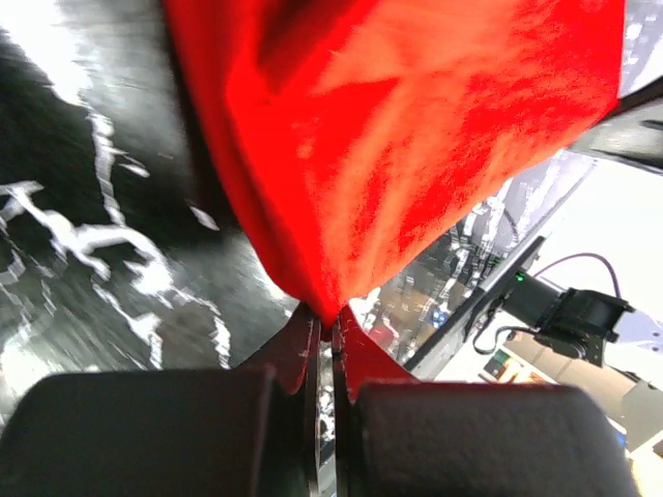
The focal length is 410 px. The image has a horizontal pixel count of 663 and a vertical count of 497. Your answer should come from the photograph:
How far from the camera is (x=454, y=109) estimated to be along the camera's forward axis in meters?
0.166

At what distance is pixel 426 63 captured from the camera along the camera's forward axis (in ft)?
0.482

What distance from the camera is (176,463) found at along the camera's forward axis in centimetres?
3.5

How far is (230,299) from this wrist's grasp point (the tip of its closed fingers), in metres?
0.037

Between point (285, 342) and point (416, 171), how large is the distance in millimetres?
94

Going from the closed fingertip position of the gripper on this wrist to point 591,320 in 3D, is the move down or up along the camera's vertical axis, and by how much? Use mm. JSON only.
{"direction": "down", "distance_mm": 64}

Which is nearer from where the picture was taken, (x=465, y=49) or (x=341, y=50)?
(x=341, y=50)

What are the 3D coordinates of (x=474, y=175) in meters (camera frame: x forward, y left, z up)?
(0.189, -0.067, 0.036)

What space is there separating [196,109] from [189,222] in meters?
0.033

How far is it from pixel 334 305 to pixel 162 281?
53mm

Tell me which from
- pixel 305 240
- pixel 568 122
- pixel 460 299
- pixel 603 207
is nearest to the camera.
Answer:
pixel 305 240

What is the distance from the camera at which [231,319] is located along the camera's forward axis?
0.520ft

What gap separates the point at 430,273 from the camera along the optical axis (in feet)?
1.027

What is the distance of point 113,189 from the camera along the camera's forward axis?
0.318 feet

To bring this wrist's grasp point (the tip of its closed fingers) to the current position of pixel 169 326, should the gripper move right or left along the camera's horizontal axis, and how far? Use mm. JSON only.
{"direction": "left", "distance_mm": 53}

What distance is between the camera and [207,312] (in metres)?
0.146

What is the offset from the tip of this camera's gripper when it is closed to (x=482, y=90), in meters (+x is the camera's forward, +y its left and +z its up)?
(0.025, -0.067, 0.090)

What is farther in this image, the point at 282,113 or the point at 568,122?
the point at 568,122

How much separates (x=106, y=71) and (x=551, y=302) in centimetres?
57.0

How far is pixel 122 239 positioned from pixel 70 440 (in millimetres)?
86

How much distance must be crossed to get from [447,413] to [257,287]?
130 millimetres

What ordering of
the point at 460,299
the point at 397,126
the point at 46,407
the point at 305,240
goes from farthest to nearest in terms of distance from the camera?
1. the point at 460,299
2. the point at 397,126
3. the point at 305,240
4. the point at 46,407

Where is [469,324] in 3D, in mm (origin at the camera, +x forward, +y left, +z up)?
(528, -179, -95)

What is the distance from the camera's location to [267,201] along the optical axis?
10.4 centimetres

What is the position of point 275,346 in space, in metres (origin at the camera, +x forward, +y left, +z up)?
(0.093, 0.013, -0.022)

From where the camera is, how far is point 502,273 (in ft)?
1.722
